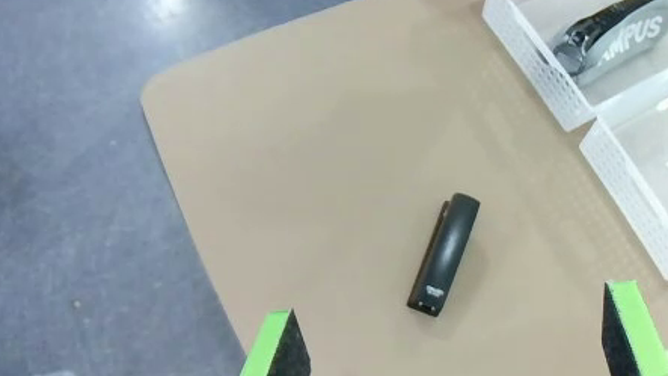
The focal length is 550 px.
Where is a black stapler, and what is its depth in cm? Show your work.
Location: (442, 251)
Opposite edges: (422, 311), (465, 195)
Size in pixels = sqrt((465 - 422)**2 + (311 - 195)**2) = 124 px
True size ~ 11.8 cm
Depth = focal length * true size / size in pixels = 550 * 11.8 / 124 = 52.3 cm
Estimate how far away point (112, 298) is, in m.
1.273
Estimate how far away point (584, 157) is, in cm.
63.4
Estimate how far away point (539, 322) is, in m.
0.538
